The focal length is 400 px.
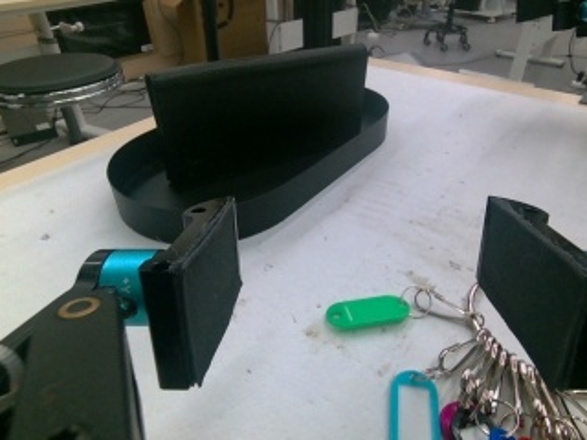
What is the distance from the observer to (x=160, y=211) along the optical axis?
265mm

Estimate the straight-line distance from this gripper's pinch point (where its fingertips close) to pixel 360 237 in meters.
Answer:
0.172

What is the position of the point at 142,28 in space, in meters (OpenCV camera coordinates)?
(-0.939, -1.197, 2.554)

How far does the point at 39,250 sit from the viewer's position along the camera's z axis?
28.5cm

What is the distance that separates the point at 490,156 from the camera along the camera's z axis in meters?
0.374

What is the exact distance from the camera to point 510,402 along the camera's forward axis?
171 millimetres

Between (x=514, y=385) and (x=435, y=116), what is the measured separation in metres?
0.351

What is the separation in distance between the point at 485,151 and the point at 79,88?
0.952 metres

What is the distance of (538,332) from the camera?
80 millimetres

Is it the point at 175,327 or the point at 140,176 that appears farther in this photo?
the point at 140,176

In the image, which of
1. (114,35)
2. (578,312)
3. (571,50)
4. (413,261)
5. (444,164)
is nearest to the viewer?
(578,312)

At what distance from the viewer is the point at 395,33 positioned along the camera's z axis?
11.423ft

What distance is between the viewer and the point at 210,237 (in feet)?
0.295

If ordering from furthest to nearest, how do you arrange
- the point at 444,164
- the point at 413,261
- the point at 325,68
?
1. the point at 444,164
2. the point at 325,68
3. the point at 413,261

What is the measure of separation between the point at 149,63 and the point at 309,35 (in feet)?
5.192

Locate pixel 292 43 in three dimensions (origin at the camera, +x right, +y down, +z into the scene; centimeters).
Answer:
(-0.2, -97.0, 218.4)

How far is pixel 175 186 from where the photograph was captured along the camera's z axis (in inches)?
13.23

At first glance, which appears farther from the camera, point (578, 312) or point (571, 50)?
point (571, 50)

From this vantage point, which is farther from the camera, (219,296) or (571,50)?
(571,50)

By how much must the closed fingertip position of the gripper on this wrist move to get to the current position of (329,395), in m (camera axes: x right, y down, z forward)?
(-0.001, 0.076, 0.076)

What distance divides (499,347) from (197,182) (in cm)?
25.3

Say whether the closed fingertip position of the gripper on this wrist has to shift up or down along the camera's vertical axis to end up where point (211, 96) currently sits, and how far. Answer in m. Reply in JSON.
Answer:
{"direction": "up", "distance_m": 0.099}

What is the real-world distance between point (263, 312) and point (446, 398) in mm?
106

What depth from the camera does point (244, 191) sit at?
0.338 meters

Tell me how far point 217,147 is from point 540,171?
290 millimetres

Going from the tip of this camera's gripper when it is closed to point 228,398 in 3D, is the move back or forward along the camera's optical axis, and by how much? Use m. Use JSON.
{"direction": "forward", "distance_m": 0.078}

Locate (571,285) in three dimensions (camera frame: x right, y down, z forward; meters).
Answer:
(0.052, 0.012, 0.070)
